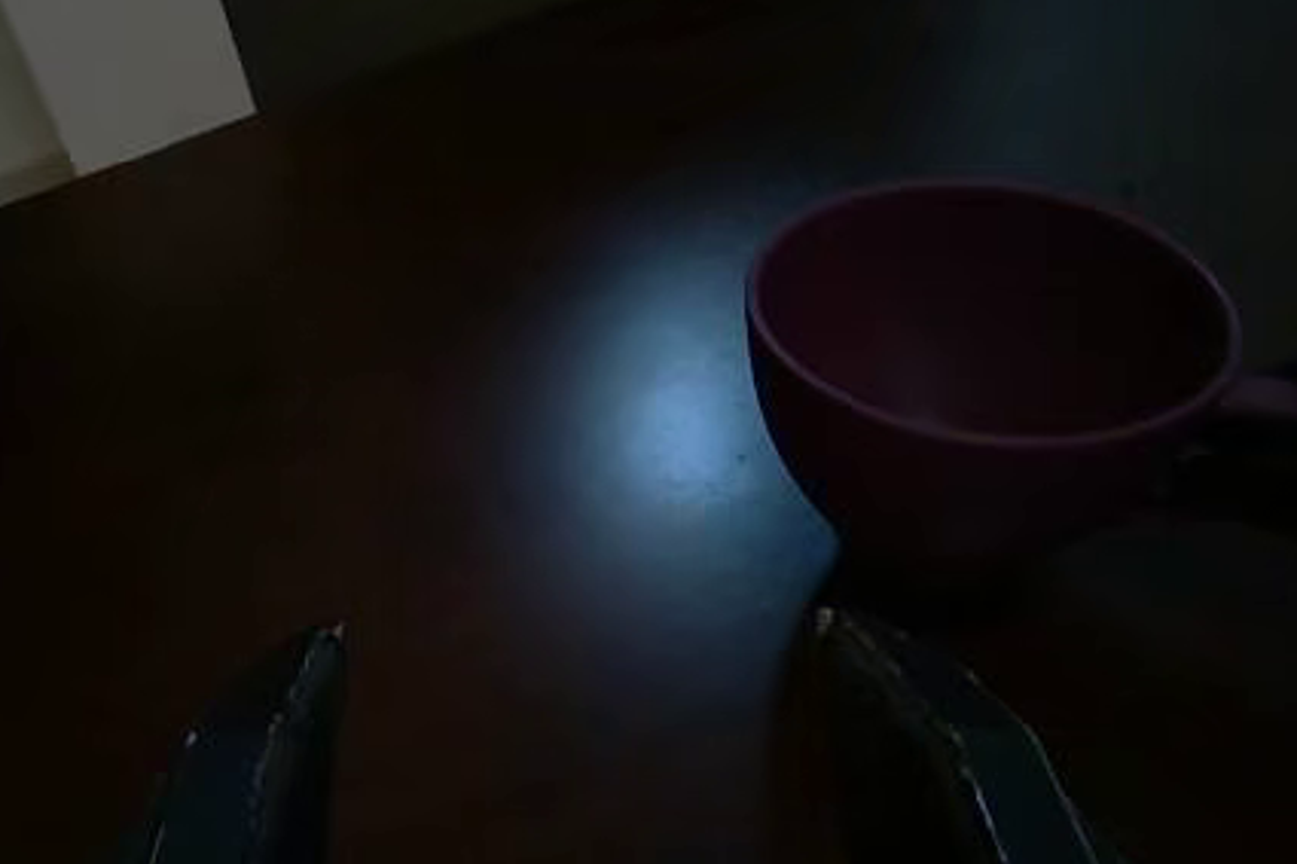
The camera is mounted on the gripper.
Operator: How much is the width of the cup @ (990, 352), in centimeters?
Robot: Around 9.2 cm, I'd say.
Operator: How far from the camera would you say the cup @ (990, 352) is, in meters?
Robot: Estimated at 0.296 m.
